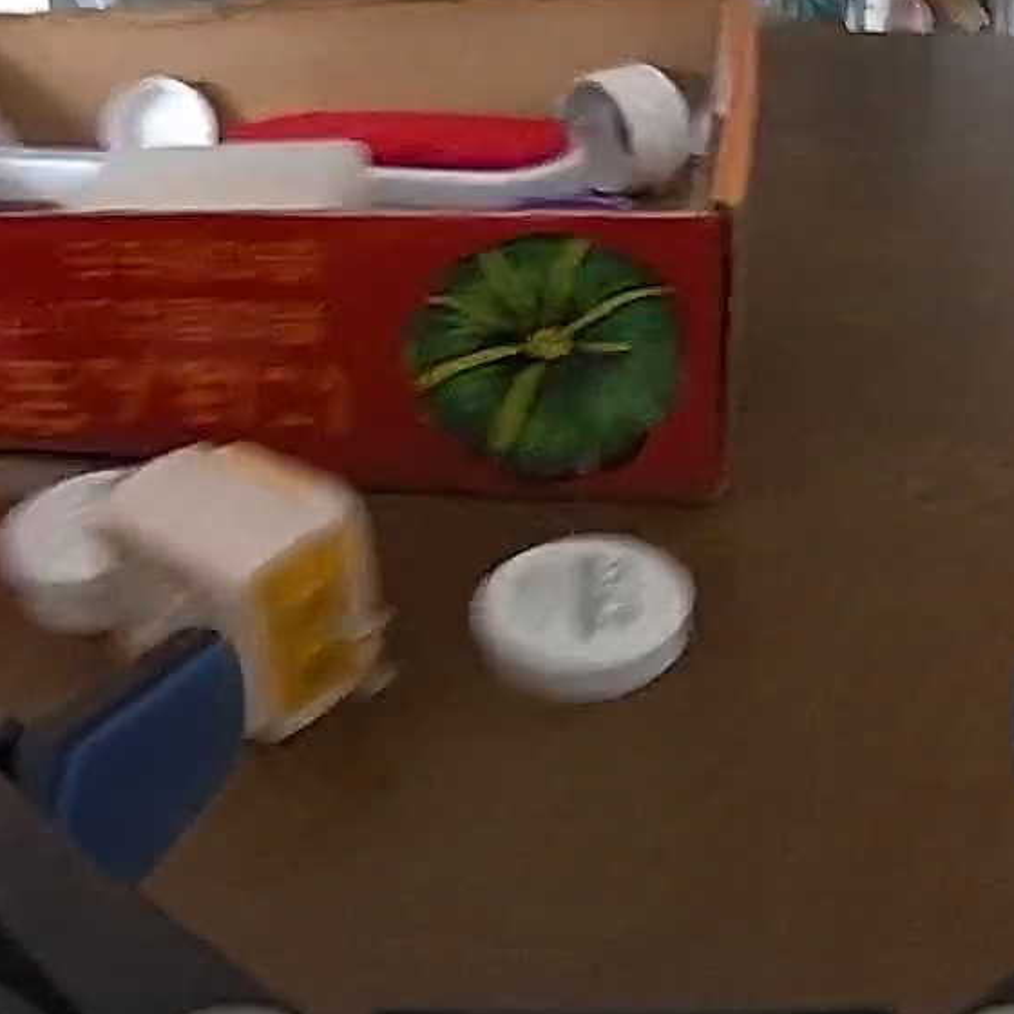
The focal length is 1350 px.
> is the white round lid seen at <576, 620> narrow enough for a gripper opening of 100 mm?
Yes.
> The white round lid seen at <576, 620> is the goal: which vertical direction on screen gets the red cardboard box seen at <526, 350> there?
down
